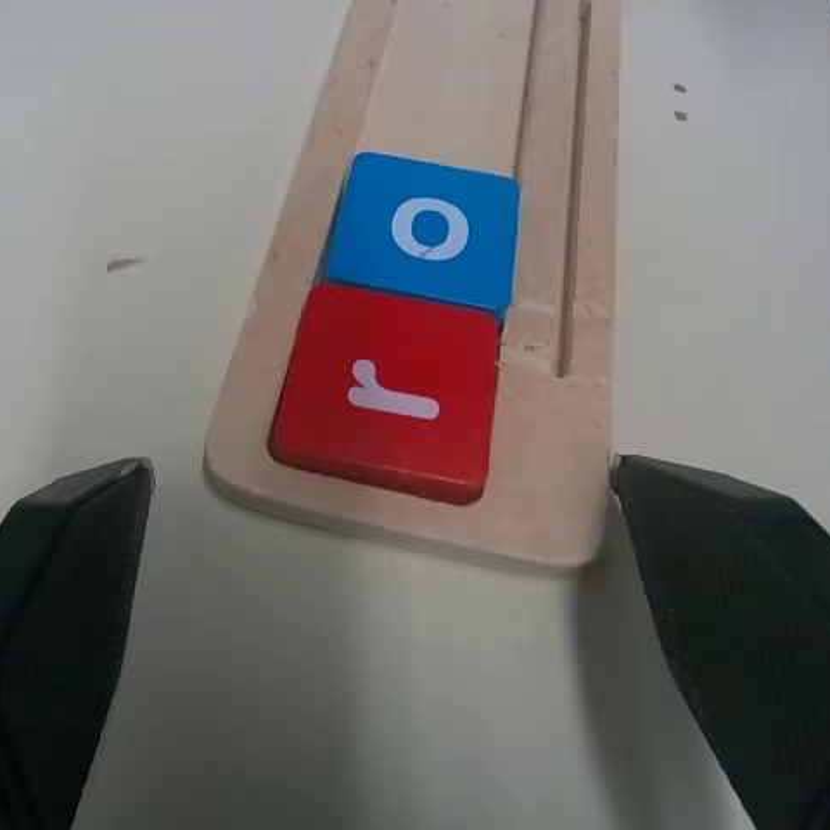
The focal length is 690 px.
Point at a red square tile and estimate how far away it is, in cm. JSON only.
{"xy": [391, 381], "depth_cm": 10.7}
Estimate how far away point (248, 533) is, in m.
0.109
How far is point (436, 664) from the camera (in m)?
0.102
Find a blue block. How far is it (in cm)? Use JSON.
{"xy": [426, 229], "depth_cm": 12.2}
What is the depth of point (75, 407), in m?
0.118
